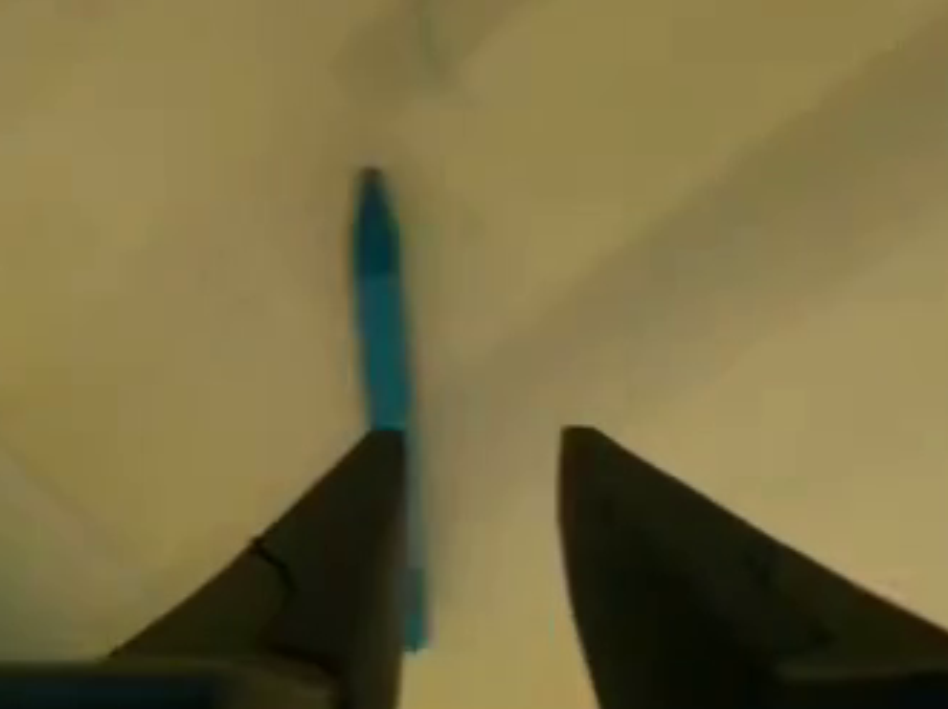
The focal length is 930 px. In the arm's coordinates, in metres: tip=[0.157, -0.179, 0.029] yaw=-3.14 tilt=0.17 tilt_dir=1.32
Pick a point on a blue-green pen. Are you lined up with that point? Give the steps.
Blue-green pen: pixel (380, 334)
Going straight down, the gripper lands at: (479, 331)
Error right in the image ≈ -0.014 m
Error up in the image ≈ -0.001 m
Image right, in the arm's axes = (cos(yaw), sin(yaw)) = (cos(-3.14), sin(-3.14)) = (-1.000, -0.002)
Image up, in the arm's axes = (-sin(yaw), cos(yaw)) = (0.002, -1.000)
Move = error right · image right + error up · image up = -0.014 · (-1.000, -0.002) + (-0.001) · (0.002, -1.000) = (0.014, 0.001) m
Target = tip + move = (0.157, -0.179) + (0.014, 0.001) = (0.171, -0.178) m
Length of the move = √(0.014² + 0.001²) = 0.014 m
Lined up (within 0.02 m)? 0.014 < 0.02, so yes
